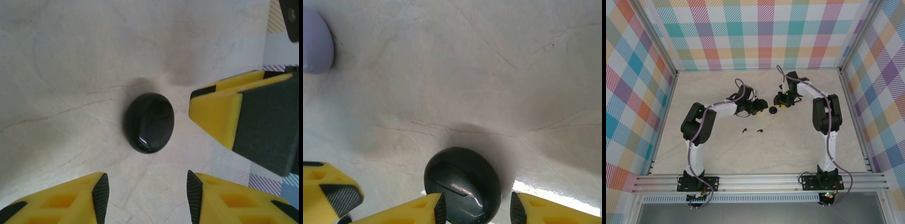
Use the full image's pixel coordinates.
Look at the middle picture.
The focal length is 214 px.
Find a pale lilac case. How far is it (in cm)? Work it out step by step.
Position in the image: (314, 47)
Opposite edges: (318, 13), (318, 74)
Size in the image = 74 - 13 = 61 px
Actual size ≈ 4.4 cm
Depth = focal length × actual size / size in the image = 214 × 4.4 / 61 = 15.4 cm
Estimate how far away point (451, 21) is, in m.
0.109
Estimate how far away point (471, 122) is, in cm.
12.2
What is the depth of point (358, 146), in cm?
19.2
